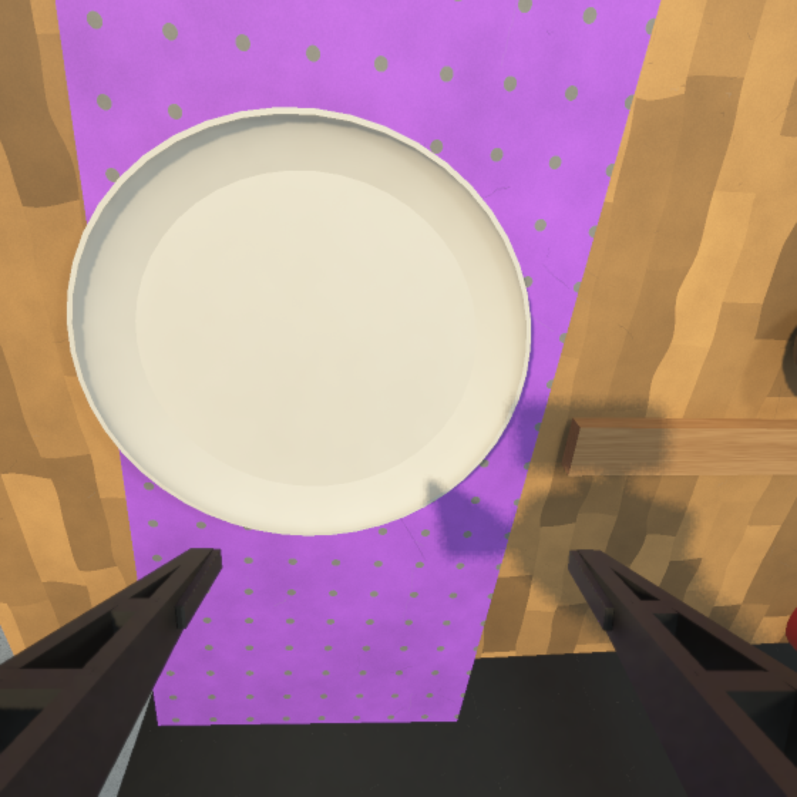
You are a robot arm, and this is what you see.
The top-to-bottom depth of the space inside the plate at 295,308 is 1.5 cm.
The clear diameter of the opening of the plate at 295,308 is 21.0 cm.
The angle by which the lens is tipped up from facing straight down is 28°.
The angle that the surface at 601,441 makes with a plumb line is 90°.
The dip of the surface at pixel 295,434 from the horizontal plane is 0°.
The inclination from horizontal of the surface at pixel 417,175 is 30°.
